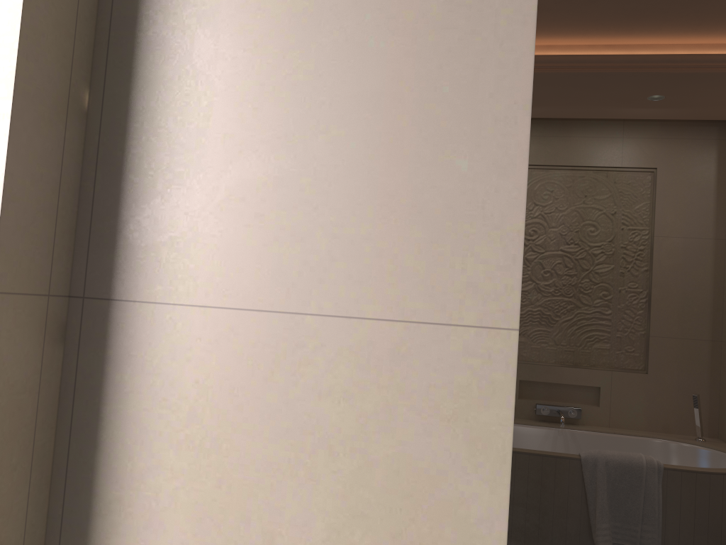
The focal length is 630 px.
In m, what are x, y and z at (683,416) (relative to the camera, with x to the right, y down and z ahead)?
(2.00, 0.90, 3.93)

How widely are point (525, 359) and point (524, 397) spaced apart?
25 centimetres

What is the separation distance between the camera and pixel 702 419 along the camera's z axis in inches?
154

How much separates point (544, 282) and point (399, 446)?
376 cm

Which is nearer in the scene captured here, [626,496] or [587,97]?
[626,496]

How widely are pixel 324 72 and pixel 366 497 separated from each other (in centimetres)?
43

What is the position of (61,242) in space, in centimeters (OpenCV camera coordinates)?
(-32, -3, 67)

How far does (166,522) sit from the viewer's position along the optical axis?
65 cm

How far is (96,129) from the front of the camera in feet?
2.28

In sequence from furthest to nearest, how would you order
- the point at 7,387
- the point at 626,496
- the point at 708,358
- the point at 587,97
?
1. the point at 708,358
2. the point at 587,97
3. the point at 626,496
4. the point at 7,387

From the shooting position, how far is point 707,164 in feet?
13.2

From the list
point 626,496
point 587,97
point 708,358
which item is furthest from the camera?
point 708,358

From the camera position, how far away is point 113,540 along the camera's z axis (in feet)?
2.16

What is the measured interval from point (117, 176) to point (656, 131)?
4113 mm

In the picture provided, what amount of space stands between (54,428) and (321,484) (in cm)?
30

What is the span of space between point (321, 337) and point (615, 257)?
386 cm

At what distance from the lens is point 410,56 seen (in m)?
0.64

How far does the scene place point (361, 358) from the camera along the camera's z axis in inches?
24.5

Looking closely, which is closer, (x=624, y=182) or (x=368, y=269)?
(x=368, y=269)

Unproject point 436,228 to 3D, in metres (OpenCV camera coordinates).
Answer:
(0.07, -0.04, 0.62)

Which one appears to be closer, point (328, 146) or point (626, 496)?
point (328, 146)

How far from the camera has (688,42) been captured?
3.20 m

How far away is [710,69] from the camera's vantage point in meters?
3.18
